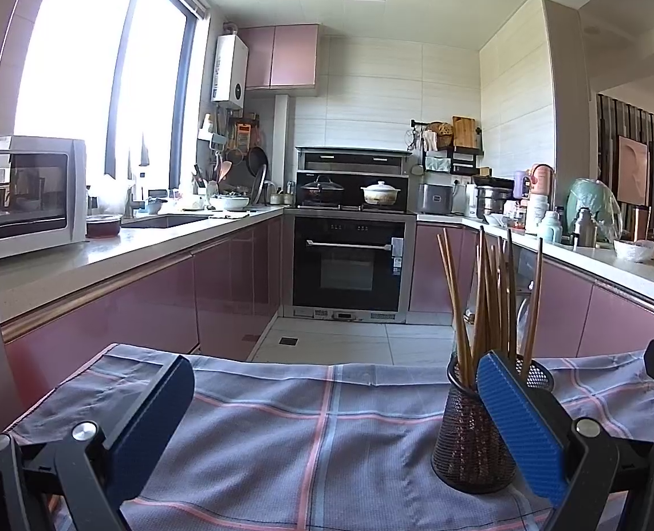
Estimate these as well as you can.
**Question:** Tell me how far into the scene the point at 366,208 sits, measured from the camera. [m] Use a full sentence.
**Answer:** Measured from the camera, the point at 366,208 is 2.51 m away.

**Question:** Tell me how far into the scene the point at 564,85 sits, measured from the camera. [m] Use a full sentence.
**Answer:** Measured from the camera, the point at 564,85 is 1.44 m away.

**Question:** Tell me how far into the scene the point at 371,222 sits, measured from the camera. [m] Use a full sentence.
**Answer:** Measured from the camera, the point at 371,222 is 2.38 m away.

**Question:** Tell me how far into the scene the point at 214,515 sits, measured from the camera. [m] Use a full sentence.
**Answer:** Measured from the camera, the point at 214,515 is 0.20 m away.

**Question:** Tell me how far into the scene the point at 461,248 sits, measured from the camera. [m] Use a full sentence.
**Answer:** Measured from the camera, the point at 461,248 is 2.35 m away.

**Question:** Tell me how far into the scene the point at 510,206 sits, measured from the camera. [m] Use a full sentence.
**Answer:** Measured from the camera, the point at 510,206 is 1.85 m away.

